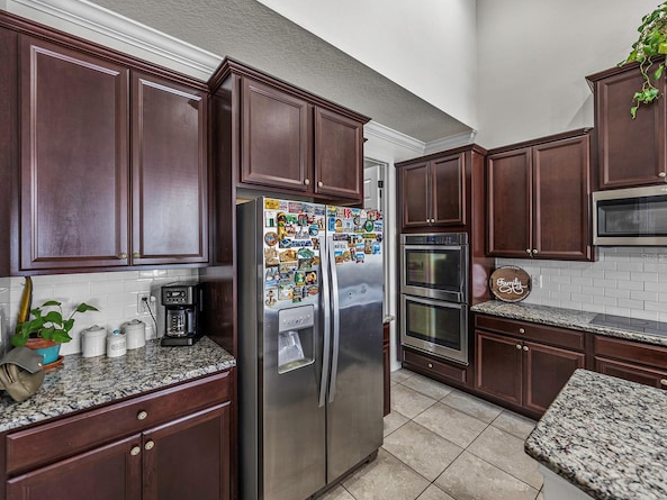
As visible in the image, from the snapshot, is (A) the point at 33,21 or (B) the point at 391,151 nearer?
(A) the point at 33,21

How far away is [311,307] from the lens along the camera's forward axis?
5.61 ft

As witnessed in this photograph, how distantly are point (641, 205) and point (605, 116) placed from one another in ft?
2.32

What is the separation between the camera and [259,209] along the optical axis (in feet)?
5.01

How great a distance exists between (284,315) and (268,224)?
1.59 feet

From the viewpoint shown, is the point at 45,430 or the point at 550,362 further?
the point at 550,362

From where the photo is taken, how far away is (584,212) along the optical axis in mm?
2564

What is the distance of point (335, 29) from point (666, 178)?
7.97 feet

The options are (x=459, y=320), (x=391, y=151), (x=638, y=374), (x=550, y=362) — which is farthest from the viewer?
(x=391, y=151)

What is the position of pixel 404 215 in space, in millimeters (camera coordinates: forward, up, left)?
(3539, 396, -807)

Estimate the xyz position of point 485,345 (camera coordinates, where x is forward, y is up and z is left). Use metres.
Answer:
(2.89, -0.90, -1.42)

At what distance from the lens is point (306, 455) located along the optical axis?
1691 mm

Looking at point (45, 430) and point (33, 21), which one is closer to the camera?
point (45, 430)

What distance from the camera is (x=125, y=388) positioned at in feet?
4.21

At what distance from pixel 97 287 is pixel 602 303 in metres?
3.88

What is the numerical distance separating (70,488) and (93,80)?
184 centimetres

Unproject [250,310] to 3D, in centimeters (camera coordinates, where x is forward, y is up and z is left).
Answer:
(159, -32, 44)

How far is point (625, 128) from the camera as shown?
229cm

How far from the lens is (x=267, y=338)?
60.6 inches

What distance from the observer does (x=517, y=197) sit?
2933mm

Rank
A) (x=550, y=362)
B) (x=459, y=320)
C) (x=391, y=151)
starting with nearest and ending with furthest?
(x=550, y=362), (x=459, y=320), (x=391, y=151)

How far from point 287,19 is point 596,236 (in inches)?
107

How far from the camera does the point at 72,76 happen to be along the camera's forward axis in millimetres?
1440
